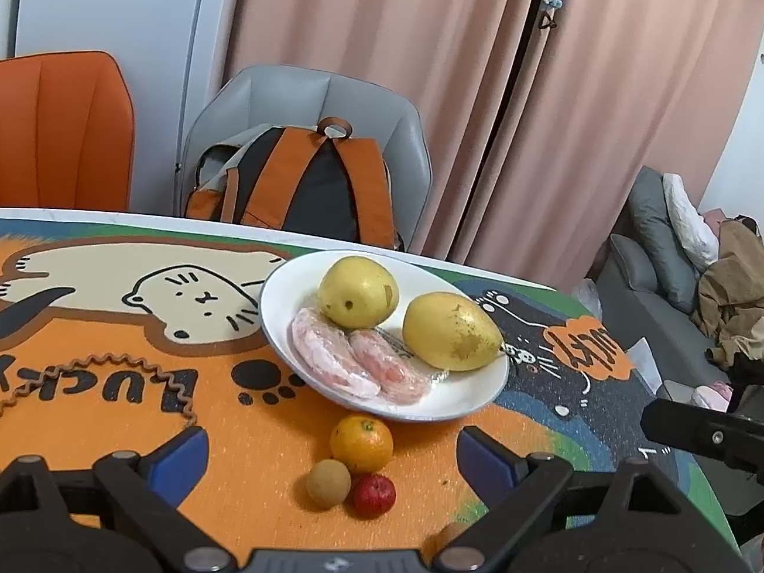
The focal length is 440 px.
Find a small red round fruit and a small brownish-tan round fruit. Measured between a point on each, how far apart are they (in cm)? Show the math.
Small red round fruit: at (373, 496), depth ≈ 24.1 cm
Small brownish-tan round fruit: at (329, 483), depth ≈ 23.9 cm
Difference across the image ≈ 2.7 cm
Depth difference = 24.1 - 23.9 = 0.2 cm
Straight-line distance = sqrt(difference across the image^2 + depth difference^2) = sqrt(2.7^2 + 0.2^2) = 2.7 cm
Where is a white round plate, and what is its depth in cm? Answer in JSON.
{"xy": [468, 401], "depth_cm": 30.8}
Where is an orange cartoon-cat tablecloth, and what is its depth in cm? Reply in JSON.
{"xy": [234, 407], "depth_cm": 29.3}
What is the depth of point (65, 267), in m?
0.366
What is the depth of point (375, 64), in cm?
128.2
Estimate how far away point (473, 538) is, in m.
0.066
